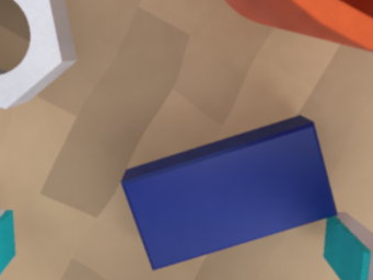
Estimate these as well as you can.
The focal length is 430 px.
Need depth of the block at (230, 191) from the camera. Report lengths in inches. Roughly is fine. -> roughly 5 in
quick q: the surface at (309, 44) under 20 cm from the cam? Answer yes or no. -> yes
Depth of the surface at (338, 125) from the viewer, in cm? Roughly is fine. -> roughly 15 cm
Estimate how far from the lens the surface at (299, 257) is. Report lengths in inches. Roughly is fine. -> roughly 6 in
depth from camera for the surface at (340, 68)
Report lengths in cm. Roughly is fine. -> roughly 15 cm
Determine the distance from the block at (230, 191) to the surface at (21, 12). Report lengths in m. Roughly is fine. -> roughly 0.09 m
